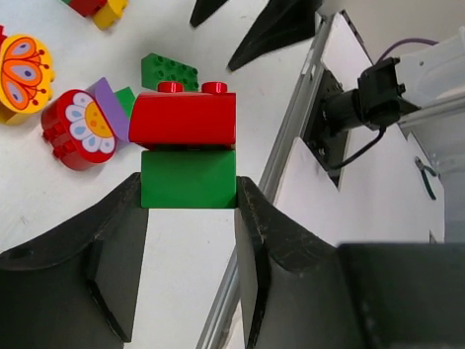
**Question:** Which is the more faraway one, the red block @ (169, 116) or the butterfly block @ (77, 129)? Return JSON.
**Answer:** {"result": "butterfly block"}

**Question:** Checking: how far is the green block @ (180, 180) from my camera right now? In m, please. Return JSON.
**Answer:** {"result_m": 0.128}

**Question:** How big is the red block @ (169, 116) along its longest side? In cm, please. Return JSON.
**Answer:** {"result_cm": 3.1}

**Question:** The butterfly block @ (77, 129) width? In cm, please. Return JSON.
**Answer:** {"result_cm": 4.7}

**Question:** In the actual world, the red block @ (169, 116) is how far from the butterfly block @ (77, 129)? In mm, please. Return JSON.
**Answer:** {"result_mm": 209}

